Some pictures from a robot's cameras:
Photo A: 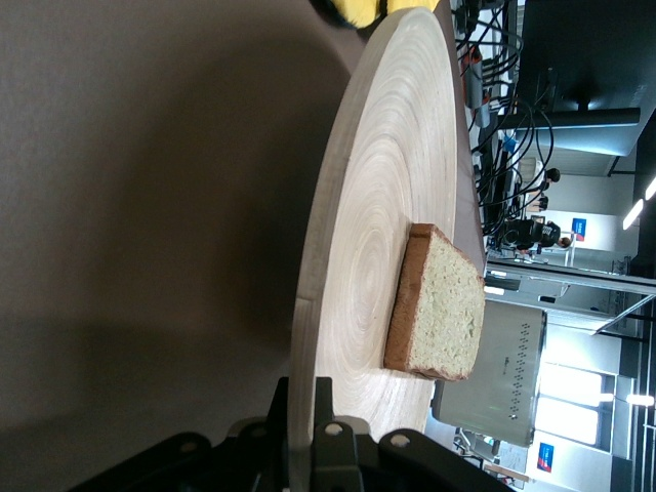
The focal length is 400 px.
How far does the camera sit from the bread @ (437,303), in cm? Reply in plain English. About 30 cm.
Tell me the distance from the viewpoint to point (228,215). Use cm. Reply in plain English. Point (228,215) sits about 18 cm away.
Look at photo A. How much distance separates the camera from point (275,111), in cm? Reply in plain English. Somewhere near 20 cm.
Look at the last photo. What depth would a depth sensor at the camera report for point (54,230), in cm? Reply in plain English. Maybe 12 cm.
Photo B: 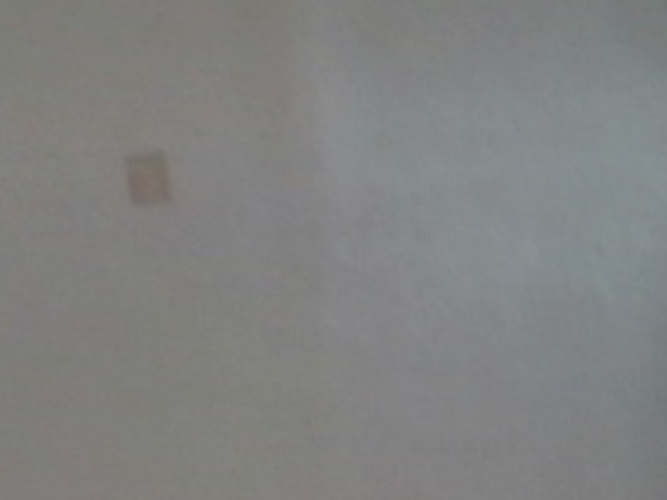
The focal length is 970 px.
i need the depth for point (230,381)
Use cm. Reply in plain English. It's 55 cm away.
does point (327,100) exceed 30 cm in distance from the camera yes
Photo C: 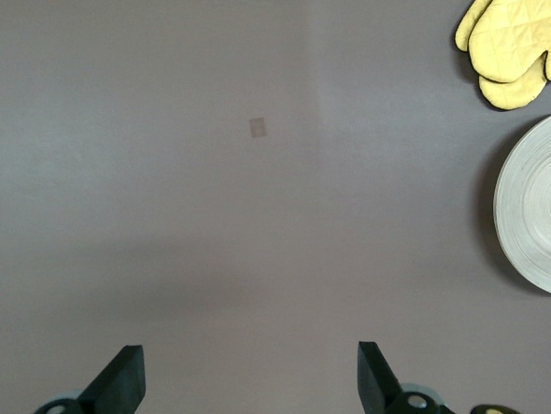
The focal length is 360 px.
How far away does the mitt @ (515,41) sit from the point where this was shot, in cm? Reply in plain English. The depth is 53 cm.
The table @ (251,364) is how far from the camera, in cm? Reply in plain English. About 61 cm.
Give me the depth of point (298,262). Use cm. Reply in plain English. Roughly 60 cm from the viewpoint.
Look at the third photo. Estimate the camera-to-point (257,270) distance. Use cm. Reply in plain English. Its depth is about 60 cm.
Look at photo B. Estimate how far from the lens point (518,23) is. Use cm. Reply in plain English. That's 60 cm.
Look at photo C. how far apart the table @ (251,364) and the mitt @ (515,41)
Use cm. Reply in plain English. Just about 65 cm.
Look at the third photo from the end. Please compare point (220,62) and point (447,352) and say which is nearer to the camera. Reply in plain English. Point (220,62) is closest.
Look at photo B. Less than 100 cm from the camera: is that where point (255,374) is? yes
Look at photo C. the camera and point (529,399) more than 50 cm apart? yes
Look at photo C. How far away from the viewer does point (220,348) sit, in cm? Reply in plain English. Close to 61 cm.
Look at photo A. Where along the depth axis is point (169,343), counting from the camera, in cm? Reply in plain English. Depth: 16 cm.
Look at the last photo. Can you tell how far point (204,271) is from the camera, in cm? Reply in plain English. The depth is 60 cm.
